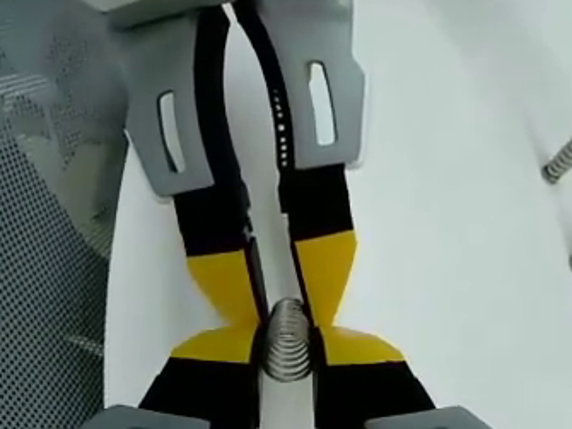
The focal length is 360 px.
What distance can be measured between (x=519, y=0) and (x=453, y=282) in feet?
1.278

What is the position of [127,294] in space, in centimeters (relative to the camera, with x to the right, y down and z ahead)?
(-9.1, 4.8, 19.2)

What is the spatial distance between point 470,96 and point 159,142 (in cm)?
24.7

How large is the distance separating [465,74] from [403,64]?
57mm

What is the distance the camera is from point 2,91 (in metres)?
0.171

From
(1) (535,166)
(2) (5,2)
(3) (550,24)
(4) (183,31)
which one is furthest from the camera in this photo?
(3) (550,24)

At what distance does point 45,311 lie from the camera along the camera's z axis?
0.592 ft

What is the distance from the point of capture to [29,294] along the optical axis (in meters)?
0.174

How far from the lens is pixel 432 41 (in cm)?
28.1

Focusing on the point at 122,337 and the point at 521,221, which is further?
the point at 521,221

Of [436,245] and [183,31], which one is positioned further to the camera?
[436,245]

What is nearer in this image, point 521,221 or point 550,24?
point 521,221

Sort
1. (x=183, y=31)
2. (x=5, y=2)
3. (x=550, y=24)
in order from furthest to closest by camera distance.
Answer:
(x=550, y=24) > (x=5, y=2) > (x=183, y=31)

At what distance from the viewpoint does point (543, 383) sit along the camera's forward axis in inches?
6.40

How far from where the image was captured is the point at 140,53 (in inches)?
4.04

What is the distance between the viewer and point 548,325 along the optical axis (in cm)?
17.7

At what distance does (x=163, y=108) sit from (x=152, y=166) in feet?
0.064

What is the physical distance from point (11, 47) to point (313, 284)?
241 mm

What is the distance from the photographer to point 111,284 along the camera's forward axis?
0.195 m

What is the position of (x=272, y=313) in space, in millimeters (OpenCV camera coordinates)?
(-5, 39, 137)

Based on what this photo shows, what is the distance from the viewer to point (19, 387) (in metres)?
0.145

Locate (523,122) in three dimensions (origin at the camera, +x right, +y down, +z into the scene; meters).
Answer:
(0.195, -0.069, 0.243)

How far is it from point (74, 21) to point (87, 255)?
0.179m
